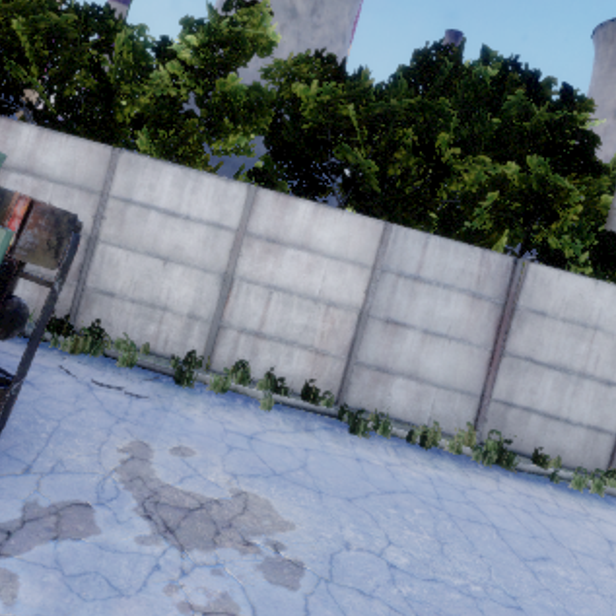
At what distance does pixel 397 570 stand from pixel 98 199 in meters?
8.23

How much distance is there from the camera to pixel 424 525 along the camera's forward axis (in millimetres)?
8872

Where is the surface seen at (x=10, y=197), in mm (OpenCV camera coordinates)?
(-3273, -1227, 6517)

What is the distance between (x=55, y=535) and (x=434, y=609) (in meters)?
3.88

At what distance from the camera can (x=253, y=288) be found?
1226 centimetres

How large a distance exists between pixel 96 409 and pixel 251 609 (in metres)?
4.17

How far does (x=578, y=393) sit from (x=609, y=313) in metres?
1.68

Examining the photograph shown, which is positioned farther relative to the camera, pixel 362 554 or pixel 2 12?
pixel 2 12

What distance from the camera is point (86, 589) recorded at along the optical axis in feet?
18.5

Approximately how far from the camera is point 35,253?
6.76 metres

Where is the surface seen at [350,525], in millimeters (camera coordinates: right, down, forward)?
(487, 2572, 8227)

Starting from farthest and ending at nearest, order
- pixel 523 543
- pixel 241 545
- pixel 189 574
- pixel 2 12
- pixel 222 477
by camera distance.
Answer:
1. pixel 2 12
2. pixel 523 543
3. pixel 222 477
4. pixel 241 545
5. pixel 189 574

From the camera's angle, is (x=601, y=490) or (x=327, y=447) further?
(x=601, y=490)

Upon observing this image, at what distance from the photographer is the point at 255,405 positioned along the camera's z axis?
11407 millimetres

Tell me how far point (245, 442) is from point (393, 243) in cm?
507

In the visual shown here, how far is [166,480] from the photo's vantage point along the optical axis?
25.7 feet

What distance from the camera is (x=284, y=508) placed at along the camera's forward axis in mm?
8118

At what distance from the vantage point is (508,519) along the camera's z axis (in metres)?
9.94

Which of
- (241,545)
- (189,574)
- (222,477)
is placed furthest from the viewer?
(222,477)

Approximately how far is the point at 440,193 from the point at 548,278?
13.4ft

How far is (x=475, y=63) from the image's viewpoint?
23243 millimetres

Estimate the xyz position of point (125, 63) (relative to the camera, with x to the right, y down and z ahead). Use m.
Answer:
(-4.07, -5.45, 12.88)

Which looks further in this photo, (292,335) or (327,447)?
(292,335)
